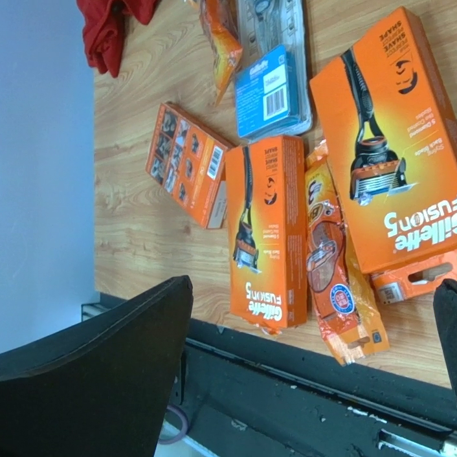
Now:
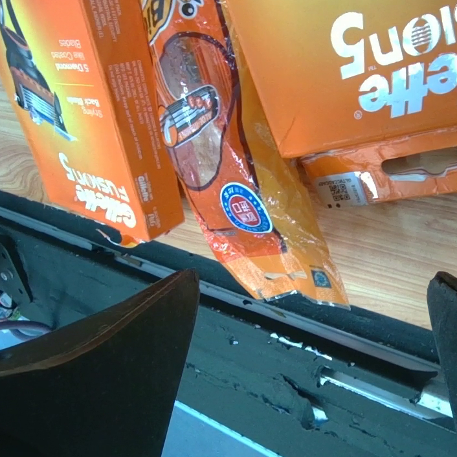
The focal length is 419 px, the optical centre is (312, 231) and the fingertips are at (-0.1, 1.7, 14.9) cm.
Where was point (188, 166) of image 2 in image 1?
[317, 279]
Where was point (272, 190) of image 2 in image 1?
[356, 286]
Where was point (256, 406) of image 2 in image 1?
out of view
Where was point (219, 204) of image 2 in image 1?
[329, 297]
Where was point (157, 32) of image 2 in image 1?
[313, 221]
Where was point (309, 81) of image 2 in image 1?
[374, 238]
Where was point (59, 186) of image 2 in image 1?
[239, 303]
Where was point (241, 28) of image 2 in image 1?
[348, 218]
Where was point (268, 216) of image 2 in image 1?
[353, 300]
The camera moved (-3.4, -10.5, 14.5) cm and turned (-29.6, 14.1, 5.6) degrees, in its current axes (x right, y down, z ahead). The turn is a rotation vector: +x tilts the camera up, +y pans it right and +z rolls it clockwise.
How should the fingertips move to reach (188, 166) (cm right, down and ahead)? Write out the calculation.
Same point in image 1: (317, 279)
Lens distortion: small
Without the rotation = (317, 279) rotated by (29.6, -14.1, -5.6) degrees = (199, 55)
Disparity in y = 55 - 166 = -111 px
Pixels from centre = 55 - 231 = -176 px
Depth = (focal length × move down - pixels from centre × move ahead) / disparity = (419 × (-10.5) - (-176) × 14.5) / (-111) = (-4399.5 - (-2552)) / (-111) = -1847.5 / (-111) = 16.6 cm
Right of the camera = (x - centre x) × depth / focal length = (188 - 312) × 16.6 / 419 = -4.9 cm
Down from the camera = (y - centre y) × depth / focal length = (166 - 231) × 16.6 / 419 = -2.6 cm
From the fingertips = (right, down, depth) - fingertips = (-4.9, -2.6, 16.6) - (-0.1, 1.7, 14.9) = (-4.8, -4.3, 1.7) cm
Would closing now pinch that exact spot? no
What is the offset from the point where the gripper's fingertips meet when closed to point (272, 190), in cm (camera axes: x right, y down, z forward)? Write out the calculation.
Same point in image 1: (356, 286)
Lens distortion: small
Without the rotation = (356, 286) rotated by (29.6, -14.1, -5.6) degrees = (244, 60)
Disparity in y = 60 - 190 = -130 px
Pixels from centre = 60 - 231 = -171 px
Depth = (focal length × move down - pixels from centre × move ahead) / disparity = (419 × (-10.5) - (-171) × 14.5) / (-130) = (-4399.5 - (-2479.5)) / (-130) = -1920 / (-130) = 14.8 cm
Right of the camera = (x - centre x) × depth / focal length = (272 - 312) × 14.8 / 419 = -1.4 cm
Down from the camera = (y - centre y) × depth / focal length = (190 - 231) × 14.8 / 419 = -1.4 cm
From the fingertips = (right, down, depth) - fingertips = (-1.4, -1.4, 14.8) - (-0.1, 1.7, 14.9) = (-1.3, -3.1, -0.1) cm
Would closing now pinch that exact spot? no
